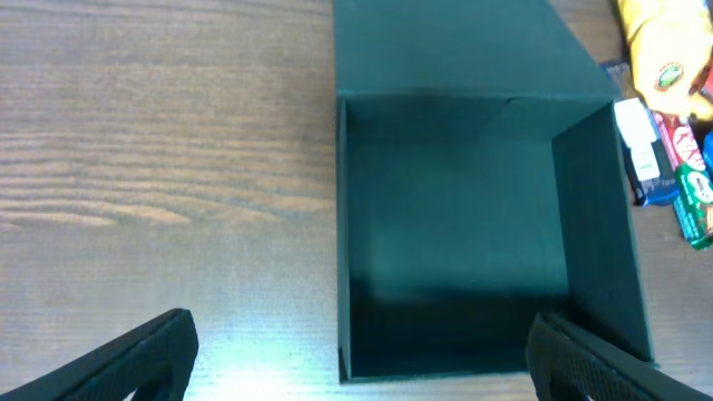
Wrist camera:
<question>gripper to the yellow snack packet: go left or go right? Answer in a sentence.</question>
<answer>For alignment with the yellow snack packet, the direction of travel is right.</answer>
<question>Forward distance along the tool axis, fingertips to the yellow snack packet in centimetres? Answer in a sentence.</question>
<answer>The yellow snack packet lies ahead of the gripper tips, along the gripper axis, by 28.6 centimeters.</answer>
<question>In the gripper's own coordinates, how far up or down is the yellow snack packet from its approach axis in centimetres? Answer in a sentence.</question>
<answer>In the gripper frame, the vertical correction needed to align with the yellow snack packet is 7.3 centimeters up.</answer>
